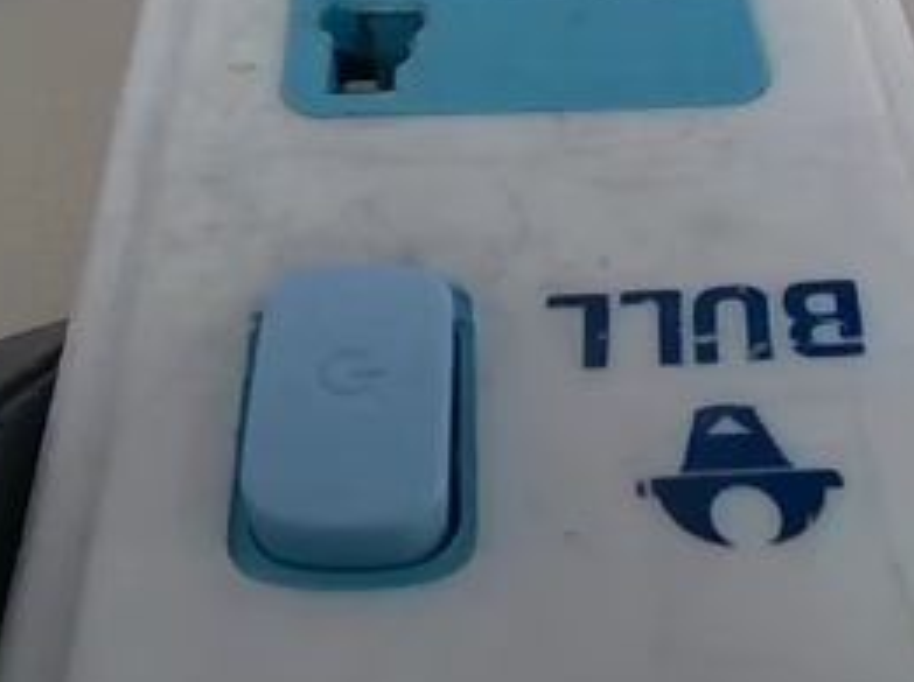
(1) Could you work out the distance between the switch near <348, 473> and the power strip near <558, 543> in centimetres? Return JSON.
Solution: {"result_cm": 1.0}
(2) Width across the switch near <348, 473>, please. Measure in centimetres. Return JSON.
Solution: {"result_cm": 1.0}
